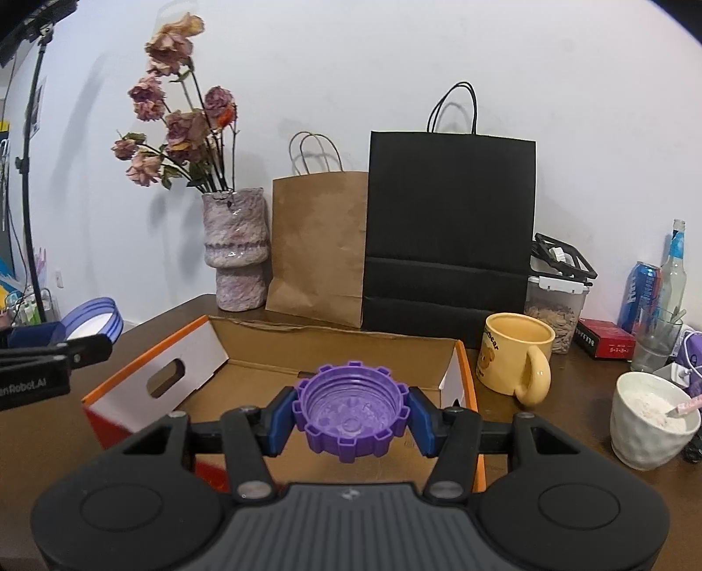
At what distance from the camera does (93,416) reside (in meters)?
0.203

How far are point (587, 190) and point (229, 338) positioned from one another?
2.081 ft

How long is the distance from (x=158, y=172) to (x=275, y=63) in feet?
1.093

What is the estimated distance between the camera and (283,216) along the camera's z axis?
0.590m

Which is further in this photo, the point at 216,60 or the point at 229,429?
the point at 216,60

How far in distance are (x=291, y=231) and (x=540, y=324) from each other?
0.446 m

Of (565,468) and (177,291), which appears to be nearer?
(565,468)

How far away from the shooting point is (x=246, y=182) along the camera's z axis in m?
0.638

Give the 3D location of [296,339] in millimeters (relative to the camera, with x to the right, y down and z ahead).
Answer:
(-69, 28, 399)

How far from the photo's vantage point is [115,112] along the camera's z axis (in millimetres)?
686

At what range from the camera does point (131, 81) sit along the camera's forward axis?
629mm

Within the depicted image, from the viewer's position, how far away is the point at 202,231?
72.1cm

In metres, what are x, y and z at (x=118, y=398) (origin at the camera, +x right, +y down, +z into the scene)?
(-0.226, 0.078, 0.249)

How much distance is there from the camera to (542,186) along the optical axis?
18.30 inches

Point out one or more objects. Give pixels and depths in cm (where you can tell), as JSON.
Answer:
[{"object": "box", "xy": [281, 347], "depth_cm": 41.0}, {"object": "white bowl", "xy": [647, 426]}, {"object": "yellow mug", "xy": [516, 356], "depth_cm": 34.0}, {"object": "lid", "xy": [94, 319], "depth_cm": 20.0}]

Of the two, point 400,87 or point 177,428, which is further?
point 400,87

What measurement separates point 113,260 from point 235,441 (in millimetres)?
1153

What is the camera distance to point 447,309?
1.570 ft
